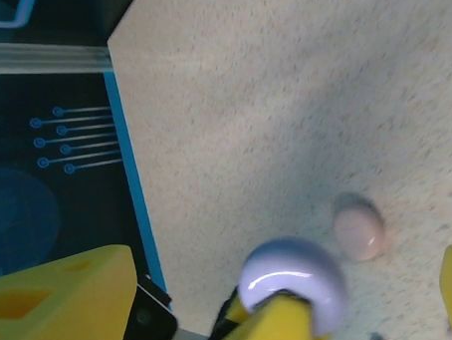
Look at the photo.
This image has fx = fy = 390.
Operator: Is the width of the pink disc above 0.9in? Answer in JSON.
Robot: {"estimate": true}
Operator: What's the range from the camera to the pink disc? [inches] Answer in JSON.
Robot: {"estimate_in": 13}
